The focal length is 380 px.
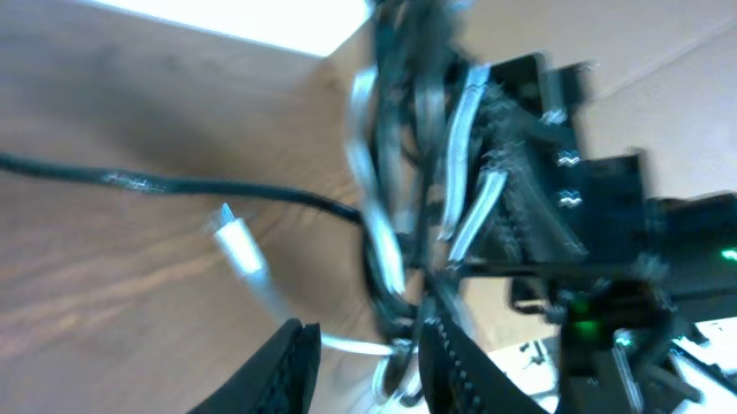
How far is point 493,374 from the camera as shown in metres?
0.064

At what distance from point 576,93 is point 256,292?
14.83 inches

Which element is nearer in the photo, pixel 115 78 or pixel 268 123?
pixel 115 78

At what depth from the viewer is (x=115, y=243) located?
1.115 feet

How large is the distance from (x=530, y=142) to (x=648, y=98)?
658 mm

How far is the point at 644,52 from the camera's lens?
630mm

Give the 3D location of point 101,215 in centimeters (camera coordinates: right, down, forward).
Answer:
(-24.8, 0.8, 34.2)

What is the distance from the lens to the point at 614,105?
66.7 centimetres

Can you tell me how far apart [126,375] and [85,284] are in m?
0.082

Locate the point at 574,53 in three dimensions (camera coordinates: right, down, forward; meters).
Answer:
(0.370, -0.281, 0.676)

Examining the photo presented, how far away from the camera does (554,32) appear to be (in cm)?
68.2

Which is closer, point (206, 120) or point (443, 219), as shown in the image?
point (443, 219)

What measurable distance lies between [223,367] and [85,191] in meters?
0.210

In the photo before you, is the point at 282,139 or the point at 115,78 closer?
the point at 115,78

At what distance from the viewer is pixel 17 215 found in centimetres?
29.2

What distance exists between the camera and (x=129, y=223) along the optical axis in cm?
35.8

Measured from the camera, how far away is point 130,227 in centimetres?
35.7

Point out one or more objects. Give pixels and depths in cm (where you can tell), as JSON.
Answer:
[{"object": "white cable", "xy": [358, 344]}, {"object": "silver plug", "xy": [236, 244], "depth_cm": 44.8}]
